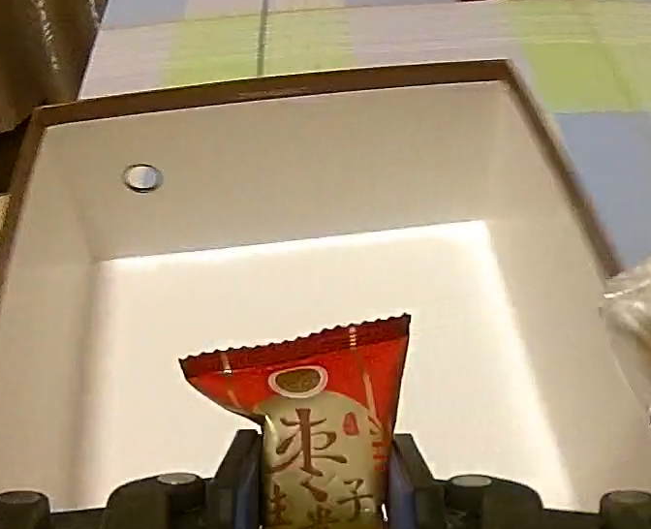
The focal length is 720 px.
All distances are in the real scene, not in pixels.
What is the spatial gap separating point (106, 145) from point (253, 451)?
0.958 ft

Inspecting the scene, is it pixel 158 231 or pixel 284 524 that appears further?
pixel 158 231

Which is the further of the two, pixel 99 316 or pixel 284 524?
pixel 99 316

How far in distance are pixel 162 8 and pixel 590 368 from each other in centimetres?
53.7

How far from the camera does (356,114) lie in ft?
1.261

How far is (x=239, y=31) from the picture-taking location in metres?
0.623

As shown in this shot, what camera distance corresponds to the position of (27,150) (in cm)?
34.6

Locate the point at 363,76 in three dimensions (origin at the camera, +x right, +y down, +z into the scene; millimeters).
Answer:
(20, -99, 370)

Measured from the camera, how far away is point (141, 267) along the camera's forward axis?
1.443ft

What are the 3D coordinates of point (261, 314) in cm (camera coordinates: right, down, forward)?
(-3.7, 2.9, 41.5)

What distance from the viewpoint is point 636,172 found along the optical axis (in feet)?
1.600

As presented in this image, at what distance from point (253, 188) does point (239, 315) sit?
74 mm

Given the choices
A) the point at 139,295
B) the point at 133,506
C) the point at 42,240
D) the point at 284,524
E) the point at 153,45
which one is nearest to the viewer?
the point at 133,506

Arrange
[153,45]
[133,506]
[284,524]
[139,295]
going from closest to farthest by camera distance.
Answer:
[133,506], [284,524], [139,295], [153,45]

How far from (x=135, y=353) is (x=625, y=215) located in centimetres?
32.8

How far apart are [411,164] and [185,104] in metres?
0.134

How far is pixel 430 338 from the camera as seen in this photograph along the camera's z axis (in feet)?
1.310

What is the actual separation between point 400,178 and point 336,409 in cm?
30.6

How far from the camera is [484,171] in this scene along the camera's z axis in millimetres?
425

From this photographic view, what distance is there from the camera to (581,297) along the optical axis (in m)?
0.306

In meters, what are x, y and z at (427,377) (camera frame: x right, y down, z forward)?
(0.055, 0.060, 0.382)

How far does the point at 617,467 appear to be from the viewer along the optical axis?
10.98 inches

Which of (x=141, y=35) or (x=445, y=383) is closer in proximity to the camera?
(x=445, y=383)
